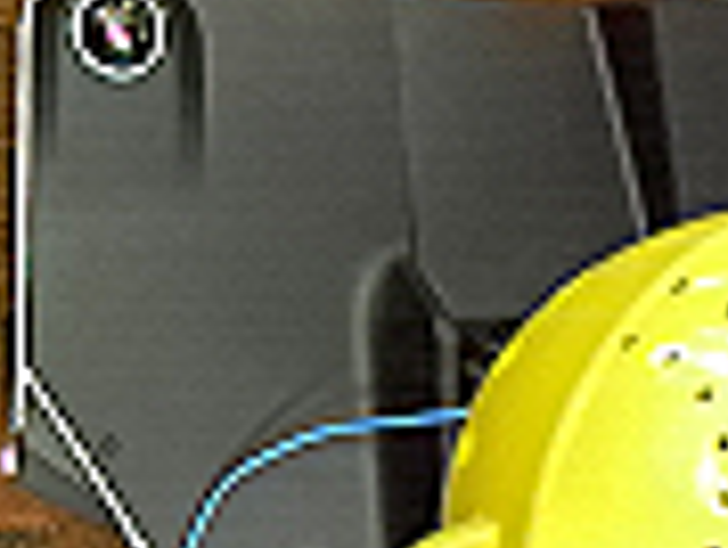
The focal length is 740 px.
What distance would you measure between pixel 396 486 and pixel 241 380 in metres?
0.11

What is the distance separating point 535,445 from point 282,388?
30.4cm

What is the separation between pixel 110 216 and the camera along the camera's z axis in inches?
16.17

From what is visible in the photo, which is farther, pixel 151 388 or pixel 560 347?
pixel 151 388

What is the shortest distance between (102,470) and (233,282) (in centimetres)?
12.7

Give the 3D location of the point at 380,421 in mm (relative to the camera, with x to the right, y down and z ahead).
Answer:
(8, 85, 432)

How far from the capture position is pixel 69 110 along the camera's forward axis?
411mm

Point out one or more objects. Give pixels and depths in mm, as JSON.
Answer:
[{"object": "yellow perforated bowl", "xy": [723, 437], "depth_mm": 157}]

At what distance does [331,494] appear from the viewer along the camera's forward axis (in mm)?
420

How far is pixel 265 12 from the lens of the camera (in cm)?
45.7

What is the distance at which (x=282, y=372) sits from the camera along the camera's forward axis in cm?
42.6

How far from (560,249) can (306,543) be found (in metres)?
0.26

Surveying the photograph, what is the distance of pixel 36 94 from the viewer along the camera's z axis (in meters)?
0.41

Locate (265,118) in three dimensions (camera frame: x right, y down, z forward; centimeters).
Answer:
(-6.0, -9.5, 44.8)

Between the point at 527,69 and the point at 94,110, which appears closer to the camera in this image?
the point at 94,110

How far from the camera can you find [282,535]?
405 millimetres

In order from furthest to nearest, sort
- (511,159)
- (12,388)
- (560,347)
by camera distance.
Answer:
(511,159)
(12,388)
(560,347)

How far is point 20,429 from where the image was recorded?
38.5 centimetres
